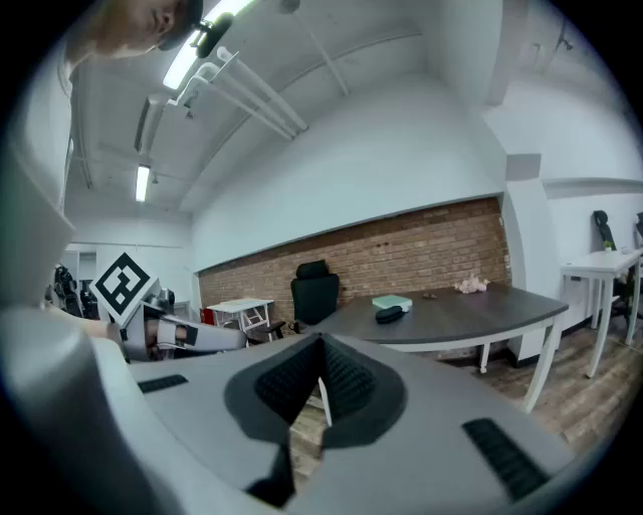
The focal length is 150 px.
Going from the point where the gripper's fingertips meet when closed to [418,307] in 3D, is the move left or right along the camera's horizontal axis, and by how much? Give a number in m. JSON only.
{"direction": "right", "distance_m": 0.555}

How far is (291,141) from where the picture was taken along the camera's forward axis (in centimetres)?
166.1

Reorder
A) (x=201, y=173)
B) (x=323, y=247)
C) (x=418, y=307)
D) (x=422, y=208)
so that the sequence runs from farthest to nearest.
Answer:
(x=201, y=173) > (x=323, y=247) > (x=422, y=208) > (x=418, y=307)

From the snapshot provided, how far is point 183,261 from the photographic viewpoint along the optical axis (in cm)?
300.6

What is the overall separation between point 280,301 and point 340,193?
4.635 feet

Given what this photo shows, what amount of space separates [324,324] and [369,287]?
68.2cm

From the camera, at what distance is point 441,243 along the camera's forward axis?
1046mm

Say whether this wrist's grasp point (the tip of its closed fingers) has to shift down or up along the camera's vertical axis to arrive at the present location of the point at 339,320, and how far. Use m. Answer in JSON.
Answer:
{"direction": "down", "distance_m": 0.301}

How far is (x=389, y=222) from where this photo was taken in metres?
1.254

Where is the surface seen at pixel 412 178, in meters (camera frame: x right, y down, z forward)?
(0.717, -0.639, 1.040)

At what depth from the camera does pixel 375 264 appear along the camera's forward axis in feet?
4.283

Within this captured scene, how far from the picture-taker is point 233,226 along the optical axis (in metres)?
2.158

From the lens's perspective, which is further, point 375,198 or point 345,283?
point 345,283

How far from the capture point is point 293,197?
158.9 cm

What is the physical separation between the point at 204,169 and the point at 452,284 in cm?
383.8

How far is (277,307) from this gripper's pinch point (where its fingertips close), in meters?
1.909

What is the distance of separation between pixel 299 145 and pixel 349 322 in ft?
6.408

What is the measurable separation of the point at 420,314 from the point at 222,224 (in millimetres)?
2970

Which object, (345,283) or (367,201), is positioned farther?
(345,283)

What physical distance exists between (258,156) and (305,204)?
137.6 cm

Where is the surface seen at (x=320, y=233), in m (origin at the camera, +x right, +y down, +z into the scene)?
(-0.027, -0.238, 1.503)

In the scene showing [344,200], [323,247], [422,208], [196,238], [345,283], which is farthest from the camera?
[196,238]

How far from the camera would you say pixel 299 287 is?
4.866ft

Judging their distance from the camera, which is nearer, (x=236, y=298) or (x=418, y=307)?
(x=418, y=307)

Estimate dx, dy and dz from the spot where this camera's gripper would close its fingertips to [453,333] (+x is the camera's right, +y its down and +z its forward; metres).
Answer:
(0.477, 0.222, 0.306)

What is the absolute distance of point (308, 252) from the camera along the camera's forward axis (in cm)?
163.8

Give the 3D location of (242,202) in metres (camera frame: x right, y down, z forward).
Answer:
(-1.235, -0.837, 2.072)
